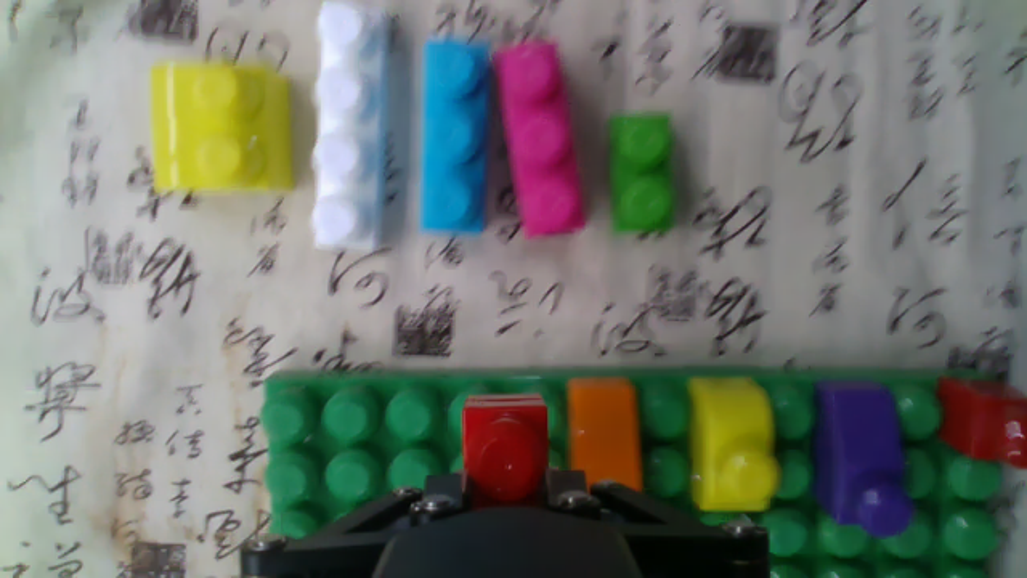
Q: Between the two, the green block at column 644, row 195 and the pink brick at column 533, row 93, which is the larger?
A: pink brick
Q: width check, the pink brick at column 533, row 93 vs 3 inches: is it wider
A: no
Q: Would the green block at column 644, row 195 make it through a 0.71 inches-wide passage?
A: no
Q: Tell me how far into the scene the pink brick at column 533, row 93 sits, measured from the camera. Give it in inches. Digits only.
A: 13.2
